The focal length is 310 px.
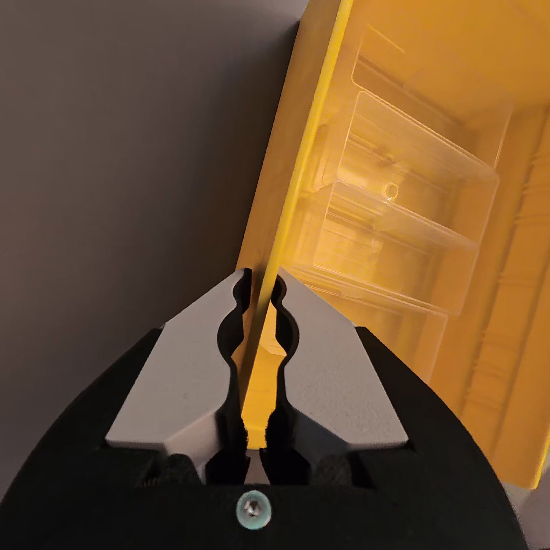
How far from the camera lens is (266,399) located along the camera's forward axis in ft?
0.688

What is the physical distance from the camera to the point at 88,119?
7.04 inches

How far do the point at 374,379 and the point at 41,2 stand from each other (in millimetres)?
245

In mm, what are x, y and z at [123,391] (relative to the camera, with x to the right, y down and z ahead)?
(-37, 29, 72)

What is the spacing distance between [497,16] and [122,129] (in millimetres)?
233

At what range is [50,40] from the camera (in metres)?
0.171

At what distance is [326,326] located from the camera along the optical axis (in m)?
0.096

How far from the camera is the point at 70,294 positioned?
177mm

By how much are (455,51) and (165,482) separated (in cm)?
28.9

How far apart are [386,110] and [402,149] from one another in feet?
0.115

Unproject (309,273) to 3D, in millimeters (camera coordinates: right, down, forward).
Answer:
(24, 0, 221)

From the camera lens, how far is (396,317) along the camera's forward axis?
0.261 m

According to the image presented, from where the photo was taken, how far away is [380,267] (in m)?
0.249

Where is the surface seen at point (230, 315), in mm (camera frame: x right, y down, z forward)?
(-15, 14, 100)

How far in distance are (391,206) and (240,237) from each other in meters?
0.107

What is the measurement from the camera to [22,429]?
0.556ft

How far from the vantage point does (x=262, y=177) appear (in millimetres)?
195
